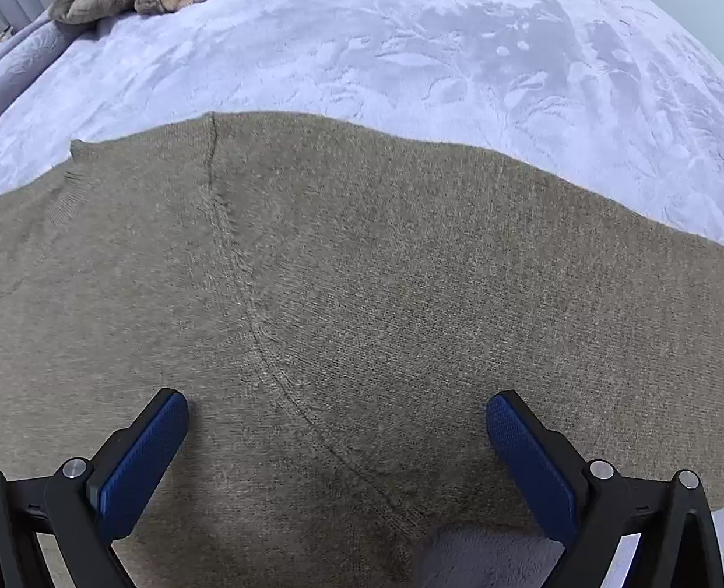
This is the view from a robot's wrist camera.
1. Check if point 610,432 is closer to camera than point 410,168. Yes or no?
yes
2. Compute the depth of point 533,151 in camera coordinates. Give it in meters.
Somewhere near 0.151m.
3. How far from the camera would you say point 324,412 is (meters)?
The depth is 0.111m.
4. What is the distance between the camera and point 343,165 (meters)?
I'd estimate 0.144m.
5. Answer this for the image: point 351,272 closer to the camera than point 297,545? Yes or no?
no
